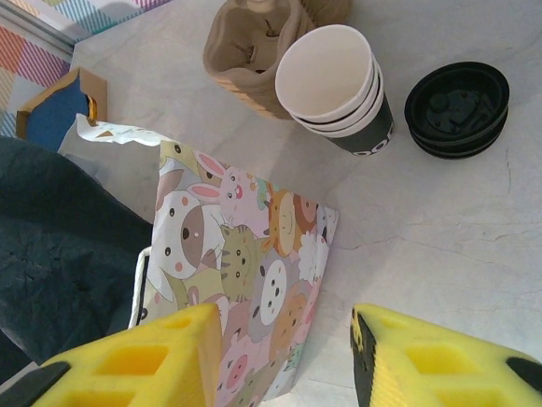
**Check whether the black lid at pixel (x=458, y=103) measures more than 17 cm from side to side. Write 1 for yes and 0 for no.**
0

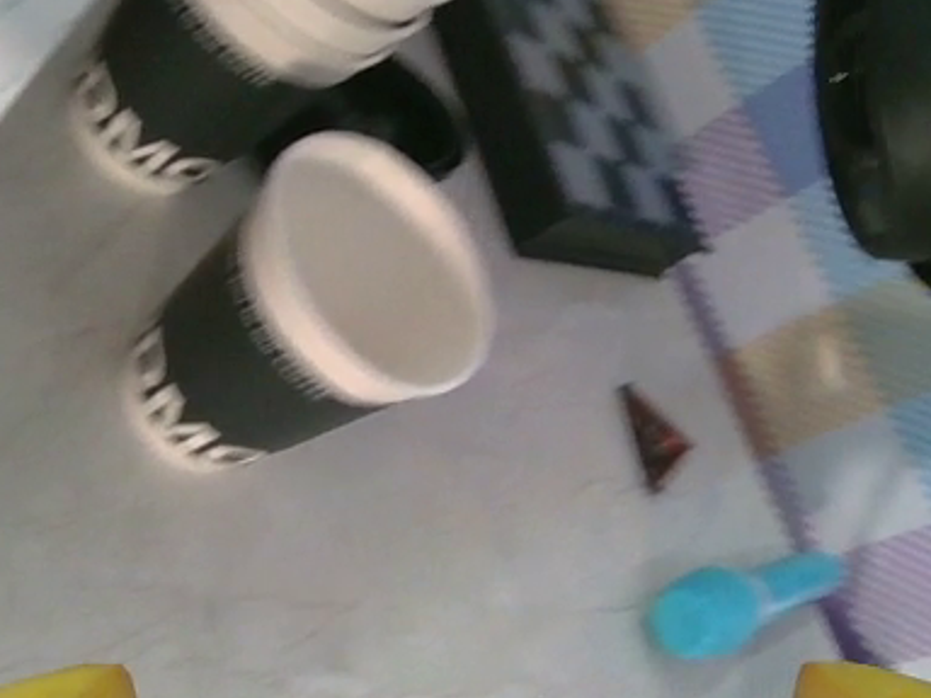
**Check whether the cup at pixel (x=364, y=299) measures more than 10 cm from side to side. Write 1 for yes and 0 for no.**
0

